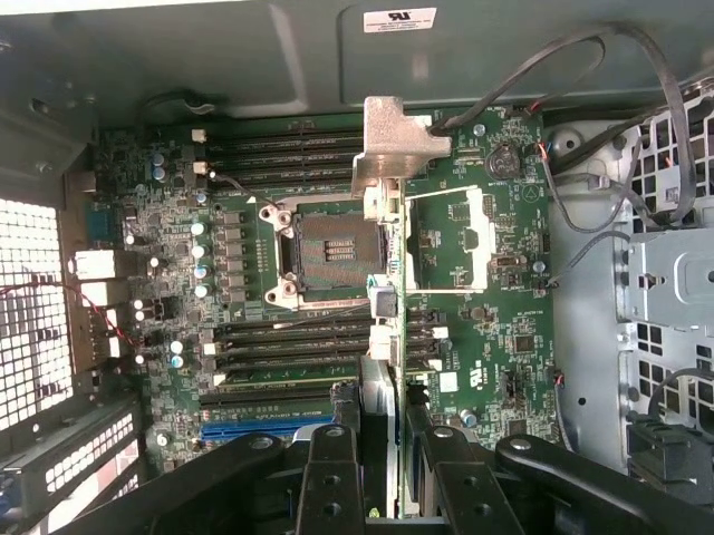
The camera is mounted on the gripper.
Operator: In this picture, how far from the camera is the CPU socket at pixel (322, 251), in m? Format: JSON
Robot: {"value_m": 0.293}
Operator: What's the 3D distance point (343, 137) to point (90, 280), in m? Format: JSON
Robot: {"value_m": 0.182}
Operator: Quick one: depth of point (132, 422), in m? Format: JSON
Robot: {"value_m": 0.285}
Operator: Can you measure the CPU socket at pixel (322, 251) to point (106, 319), in m? Format: JSON
Robot: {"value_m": 0.138}
Operator: Give the depth of point (343, 137) relative to the camera. Report lengths in m. Format: JSON
Robot: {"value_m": 0.291}
Operator: Point (290, 303) — depth, in m? Format: JSON
Robot: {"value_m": 0.294}
